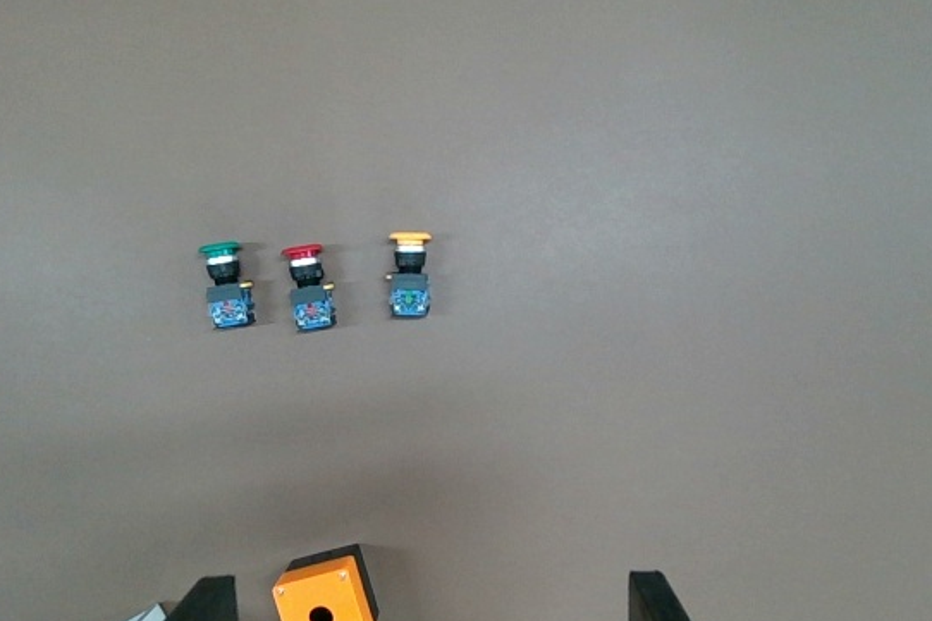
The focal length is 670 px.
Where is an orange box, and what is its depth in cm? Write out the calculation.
Position in the image: (325, 602)
Edges: (281, 618), (372, 592)
Apparent size = √((372 - 281)² + (618 - 592)²) = 95 px
True size ≈ 8.5 cm
Distance = focal length × true size / apparent size = 670 × 8.5 / 95 = 59.9 cm
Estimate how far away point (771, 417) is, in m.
0.65
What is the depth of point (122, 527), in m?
0.66
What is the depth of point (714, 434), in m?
0.65
